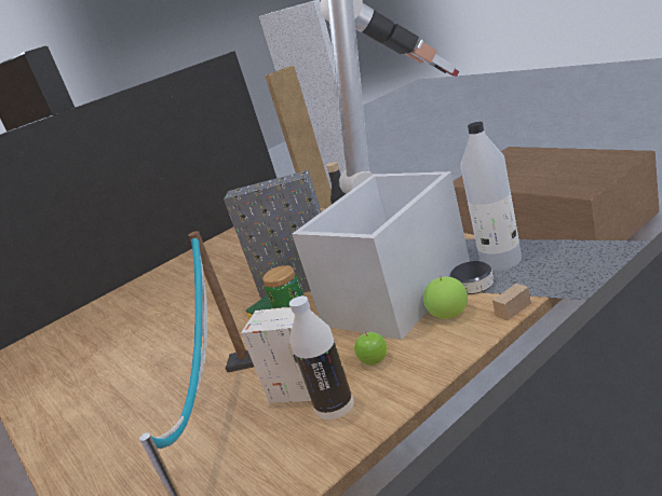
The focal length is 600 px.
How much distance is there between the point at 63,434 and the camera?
118.1 centimetres

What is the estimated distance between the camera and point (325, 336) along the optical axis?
0.953 metres

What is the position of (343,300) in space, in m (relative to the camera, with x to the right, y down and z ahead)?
(0.026, 0.104, 1.198)

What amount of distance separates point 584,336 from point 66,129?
1.498 metres

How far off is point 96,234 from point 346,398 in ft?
3.508

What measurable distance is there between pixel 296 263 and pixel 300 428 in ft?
1.595

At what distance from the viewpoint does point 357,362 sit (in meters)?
1.126

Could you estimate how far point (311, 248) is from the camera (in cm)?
118.0

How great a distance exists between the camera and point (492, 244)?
126.3 centimetres

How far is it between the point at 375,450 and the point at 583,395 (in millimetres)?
390

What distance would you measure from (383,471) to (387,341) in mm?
839

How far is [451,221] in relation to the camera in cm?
127.7

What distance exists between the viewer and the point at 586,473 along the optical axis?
25.39 inches

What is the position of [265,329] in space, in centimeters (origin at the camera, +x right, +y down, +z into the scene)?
(-11.1, 13.8, 101.5)

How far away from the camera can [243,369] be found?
3.977ft

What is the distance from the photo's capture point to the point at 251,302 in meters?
1.475

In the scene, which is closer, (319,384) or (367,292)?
(319,384)

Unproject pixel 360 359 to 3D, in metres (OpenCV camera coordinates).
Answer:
(0.053, 0.202, 1.093)

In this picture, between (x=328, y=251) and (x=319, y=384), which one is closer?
(x=319, y=384)

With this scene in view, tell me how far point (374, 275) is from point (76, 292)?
103.4 cm
